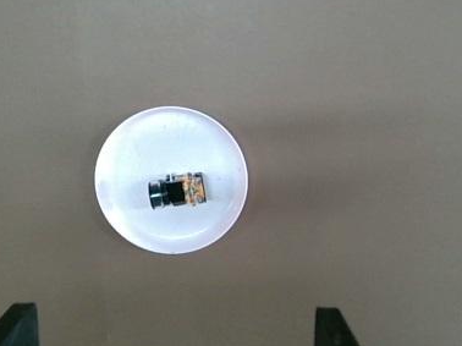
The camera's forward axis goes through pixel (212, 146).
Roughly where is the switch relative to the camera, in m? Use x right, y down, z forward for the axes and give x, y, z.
-0.042, 0.054, 0.560
